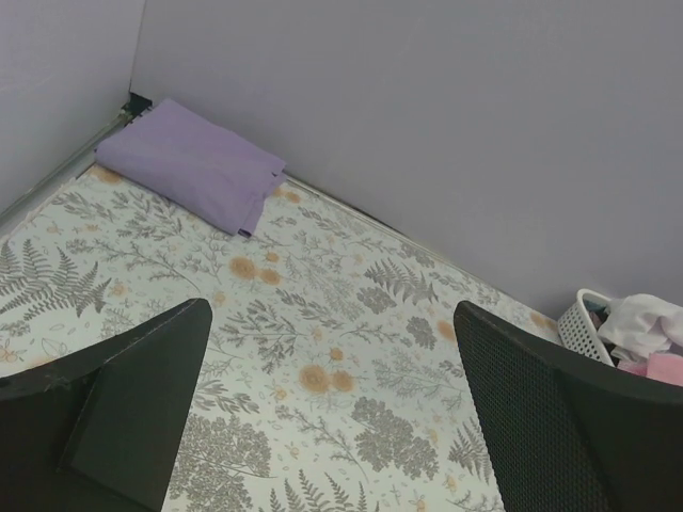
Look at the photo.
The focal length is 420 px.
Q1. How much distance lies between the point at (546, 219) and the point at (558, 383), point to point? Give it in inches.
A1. 32.0

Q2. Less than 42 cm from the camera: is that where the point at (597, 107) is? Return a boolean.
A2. False

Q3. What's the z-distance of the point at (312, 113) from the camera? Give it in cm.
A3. 73.1

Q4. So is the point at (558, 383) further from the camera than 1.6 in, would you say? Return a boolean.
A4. True

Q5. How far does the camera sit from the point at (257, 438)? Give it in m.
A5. 0.438

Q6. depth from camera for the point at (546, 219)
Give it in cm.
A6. 79.7

